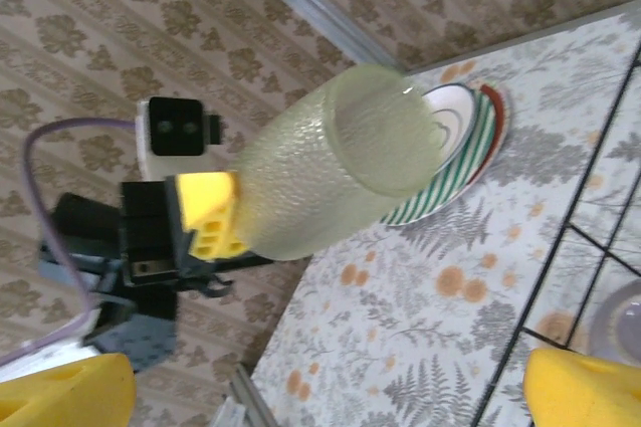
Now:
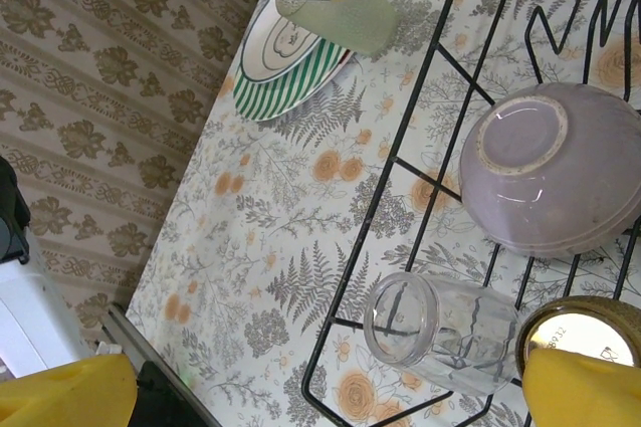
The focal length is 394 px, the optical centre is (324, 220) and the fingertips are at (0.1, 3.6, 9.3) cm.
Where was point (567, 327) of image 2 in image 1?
out of view
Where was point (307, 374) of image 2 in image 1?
out of view
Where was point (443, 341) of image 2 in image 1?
out of view
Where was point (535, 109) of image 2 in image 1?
out of view
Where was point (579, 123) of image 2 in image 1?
out of view
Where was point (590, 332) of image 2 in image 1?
out of view
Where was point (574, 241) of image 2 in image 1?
out of view
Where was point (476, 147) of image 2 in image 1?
[608, 331]
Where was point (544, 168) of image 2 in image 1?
out of view
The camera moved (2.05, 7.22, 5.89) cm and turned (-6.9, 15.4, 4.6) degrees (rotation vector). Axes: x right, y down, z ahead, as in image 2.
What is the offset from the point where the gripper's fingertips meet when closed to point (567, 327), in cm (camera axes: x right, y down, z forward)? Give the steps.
Match in image 1: out of view, so can't triangulate
Depth by eye: about 17.1 cm
Right of the camera: about 10.7 cm
Down from the camera: about 4.7 cm
From the fingertips = (right, down, depth) - fingertips = (10.7, 4.7, 17.1) - (0.1, 3.6, 9.3) = (10.6, 1.1, 7.8) cm
Is that point where the fingertips would close? no
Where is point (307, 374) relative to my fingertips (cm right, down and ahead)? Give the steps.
Match in image 1: out of view, so can't triangulate
Depth by eye: about 23.9 cm
Right of the camera = (x - centre x) * depth / focal length = (307 - 324) * 23.9 / 394 = -1.0 cm
Down from the camera = (y - centre y) * depth / focal length = (374 - 220) * 23.9 / 394 = 9.3 cm
From the fingertips = (right, down, depth) - fingertips = (-1.0, 9.3, 23.9) - (0.1, 3.6, 9.3) = (-1.1, 5.7, 14.6) cm
Is that point where the fingertips would close? no
